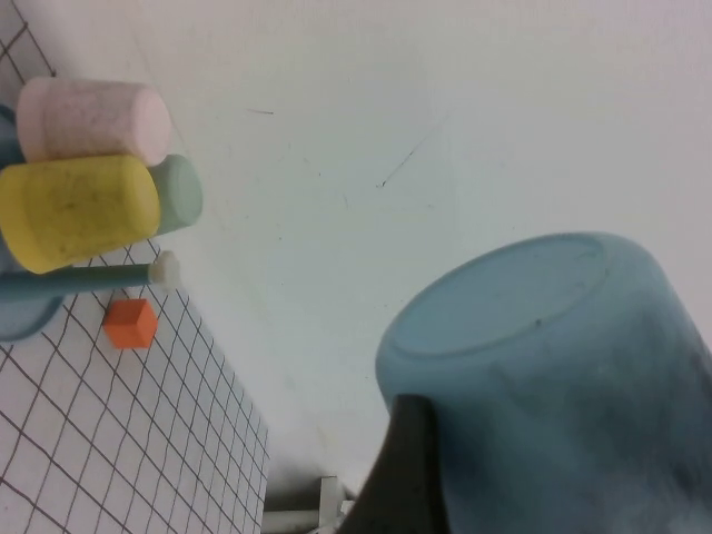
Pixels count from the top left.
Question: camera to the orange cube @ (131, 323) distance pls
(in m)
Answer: It's 0.711m away.

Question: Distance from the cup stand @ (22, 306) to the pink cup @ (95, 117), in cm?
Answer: ~19.1cm

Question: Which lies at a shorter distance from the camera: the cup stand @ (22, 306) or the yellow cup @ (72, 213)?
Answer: The yellow cup is closer to the camera.

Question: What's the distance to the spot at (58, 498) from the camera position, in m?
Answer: It's about 0.616m away.

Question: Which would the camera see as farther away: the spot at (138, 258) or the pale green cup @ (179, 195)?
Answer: My answer is the spot at (138, 258).

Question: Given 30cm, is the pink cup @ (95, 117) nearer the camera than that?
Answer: no

